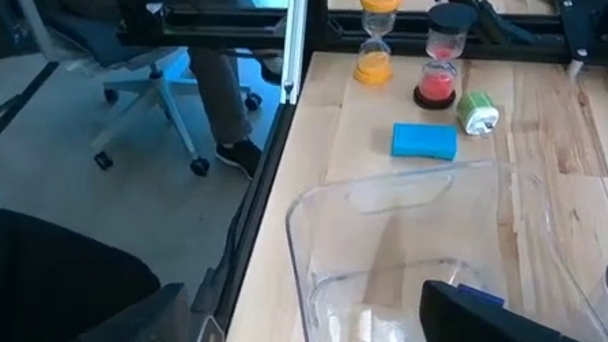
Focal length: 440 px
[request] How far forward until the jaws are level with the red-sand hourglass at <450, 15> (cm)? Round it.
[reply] 38 centimeters
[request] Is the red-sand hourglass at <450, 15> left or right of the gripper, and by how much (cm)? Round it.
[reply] 16 centimeters to the right
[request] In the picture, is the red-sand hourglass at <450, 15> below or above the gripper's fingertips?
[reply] above
